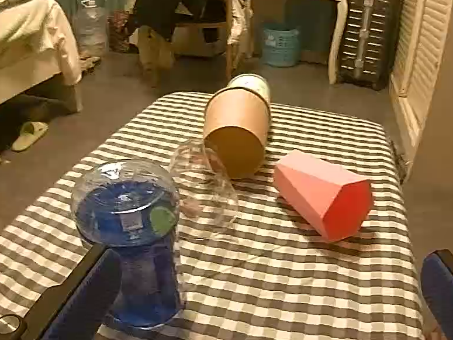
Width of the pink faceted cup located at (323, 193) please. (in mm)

Best guess: 62 mm.

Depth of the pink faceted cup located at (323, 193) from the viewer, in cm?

It's about 32.3 cm away.

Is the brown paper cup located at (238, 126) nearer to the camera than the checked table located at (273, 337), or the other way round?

The checked table is nearer.

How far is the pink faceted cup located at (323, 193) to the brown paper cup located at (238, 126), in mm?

My estimate is 126 mm.

